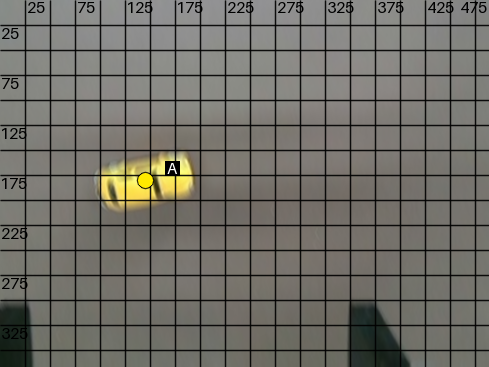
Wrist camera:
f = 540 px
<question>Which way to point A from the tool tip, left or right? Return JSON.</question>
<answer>{"answer": "left"}</answer>
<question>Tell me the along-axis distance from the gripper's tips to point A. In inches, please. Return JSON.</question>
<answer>{"answer_in": 16.8}</answer>
